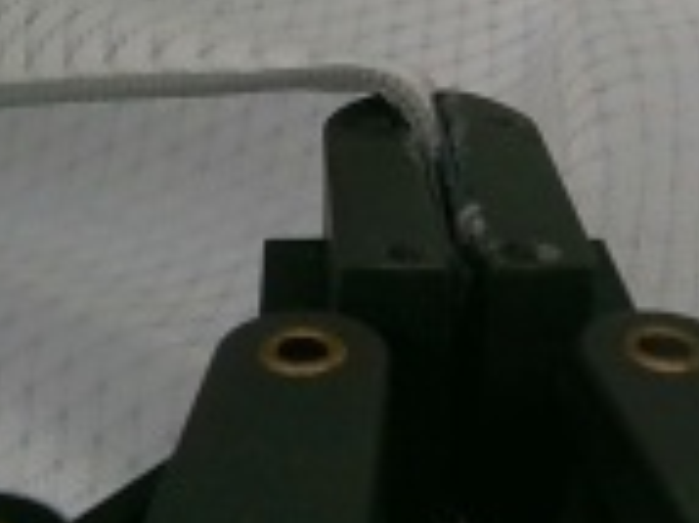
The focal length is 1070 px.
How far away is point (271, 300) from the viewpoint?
0.090 m

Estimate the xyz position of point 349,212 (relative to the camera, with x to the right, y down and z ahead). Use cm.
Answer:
(0.0, -0.4, 8.9)

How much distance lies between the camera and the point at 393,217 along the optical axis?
88 mm

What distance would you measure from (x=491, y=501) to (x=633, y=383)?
0.019 meters

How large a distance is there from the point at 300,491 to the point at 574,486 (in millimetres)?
26

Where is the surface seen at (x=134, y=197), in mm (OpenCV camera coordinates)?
(-35, -11, 173)

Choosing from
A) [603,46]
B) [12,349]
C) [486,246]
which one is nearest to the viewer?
[486,246]

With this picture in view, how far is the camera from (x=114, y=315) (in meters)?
0.163

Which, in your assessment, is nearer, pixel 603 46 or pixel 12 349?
pixel 12 349

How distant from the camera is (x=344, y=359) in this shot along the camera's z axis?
7.4cm

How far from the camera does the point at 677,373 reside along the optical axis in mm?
72

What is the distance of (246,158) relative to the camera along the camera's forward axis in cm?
17.4

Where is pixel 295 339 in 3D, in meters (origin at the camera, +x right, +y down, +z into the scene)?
(-0.004, 0.005, 0.076)

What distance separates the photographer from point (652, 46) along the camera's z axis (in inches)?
7.64

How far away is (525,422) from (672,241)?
94 millimetres

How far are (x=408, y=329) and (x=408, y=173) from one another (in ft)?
0.062

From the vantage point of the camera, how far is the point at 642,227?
17.0 centimetres

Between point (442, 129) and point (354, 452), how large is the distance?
51 millimetres

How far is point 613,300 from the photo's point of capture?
0.280 ft

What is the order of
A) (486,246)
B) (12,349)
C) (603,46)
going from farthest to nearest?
(603,46) > (12,349) > (486,246)

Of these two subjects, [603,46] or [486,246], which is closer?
[486,246]
